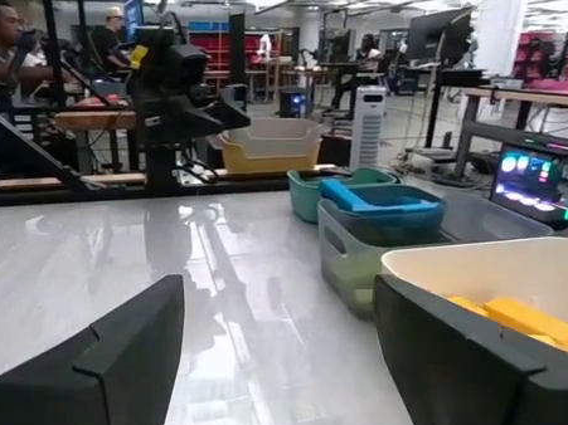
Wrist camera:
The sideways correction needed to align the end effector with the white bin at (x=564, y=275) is 11.4 in right.
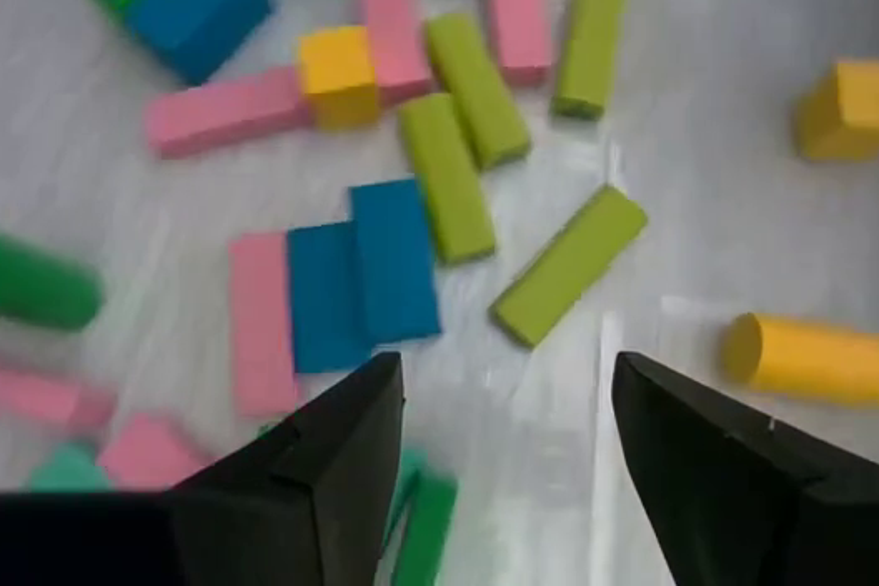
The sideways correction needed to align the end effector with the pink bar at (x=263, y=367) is 3.4 in left.
